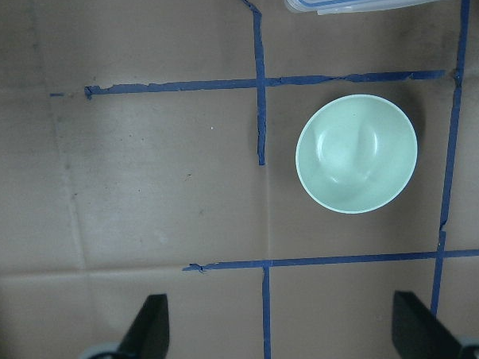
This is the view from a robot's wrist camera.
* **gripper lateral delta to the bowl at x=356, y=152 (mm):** right by 118
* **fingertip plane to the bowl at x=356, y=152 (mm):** 303
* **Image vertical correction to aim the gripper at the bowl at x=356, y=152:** up
